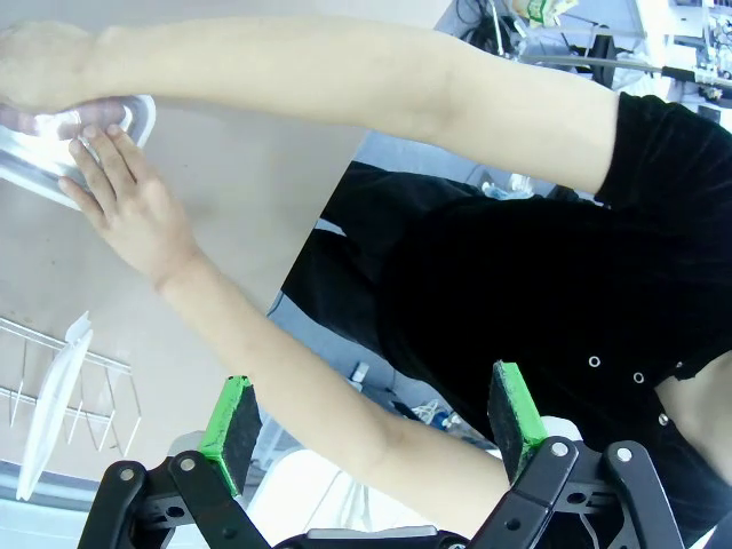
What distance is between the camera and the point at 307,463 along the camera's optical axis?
0.772m

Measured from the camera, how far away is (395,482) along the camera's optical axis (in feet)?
1.213

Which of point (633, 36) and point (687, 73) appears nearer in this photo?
point (687, 73)

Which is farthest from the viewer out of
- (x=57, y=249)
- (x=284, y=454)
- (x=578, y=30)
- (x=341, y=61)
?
(x=578, y=30)

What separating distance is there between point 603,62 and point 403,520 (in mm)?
2028

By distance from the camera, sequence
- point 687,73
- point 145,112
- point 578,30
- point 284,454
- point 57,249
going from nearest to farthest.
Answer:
point 145,112
point 57,249
point 284,454
point 687,73
point 578,30

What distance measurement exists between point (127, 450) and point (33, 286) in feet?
0.900

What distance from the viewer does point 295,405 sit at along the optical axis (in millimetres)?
367

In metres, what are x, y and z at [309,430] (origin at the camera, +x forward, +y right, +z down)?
(0.371, -0.053, 0.138)

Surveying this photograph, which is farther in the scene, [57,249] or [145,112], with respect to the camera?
[57,249]

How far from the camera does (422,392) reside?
8.534 feet

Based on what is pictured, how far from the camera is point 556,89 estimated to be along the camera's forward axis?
0.271 m

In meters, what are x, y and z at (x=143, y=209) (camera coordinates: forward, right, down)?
(0.325, -0.194, -0.064)

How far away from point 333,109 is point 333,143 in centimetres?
28.5

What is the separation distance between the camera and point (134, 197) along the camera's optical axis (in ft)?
1.048

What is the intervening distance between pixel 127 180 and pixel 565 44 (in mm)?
2945

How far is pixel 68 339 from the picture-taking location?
30.0 centimetres

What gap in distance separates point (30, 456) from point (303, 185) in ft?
1.534

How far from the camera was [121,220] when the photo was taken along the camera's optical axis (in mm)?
324

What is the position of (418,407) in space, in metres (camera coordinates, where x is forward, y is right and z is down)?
(2.602, 0.334, 0.807)

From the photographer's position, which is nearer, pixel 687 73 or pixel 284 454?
pixel 284 454

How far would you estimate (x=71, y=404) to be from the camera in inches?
16.90

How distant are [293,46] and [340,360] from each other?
188.3cm
